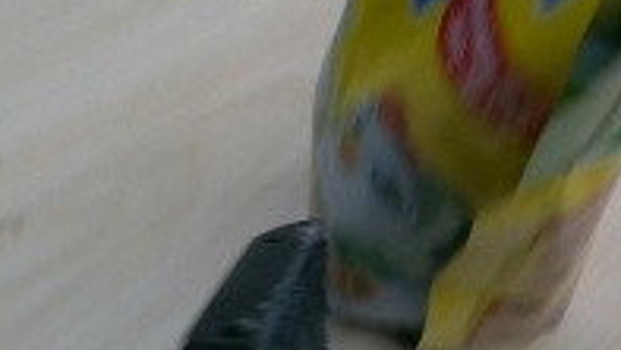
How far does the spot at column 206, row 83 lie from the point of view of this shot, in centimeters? 26.7 centimeters
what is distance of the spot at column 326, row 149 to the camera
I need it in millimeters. 154 millimeters
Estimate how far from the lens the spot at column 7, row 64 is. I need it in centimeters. 27.5 centimeters
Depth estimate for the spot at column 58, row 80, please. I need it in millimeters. 269 millimeters
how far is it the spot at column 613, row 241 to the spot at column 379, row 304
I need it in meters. 0.095 meters
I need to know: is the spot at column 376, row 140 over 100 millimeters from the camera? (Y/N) Y
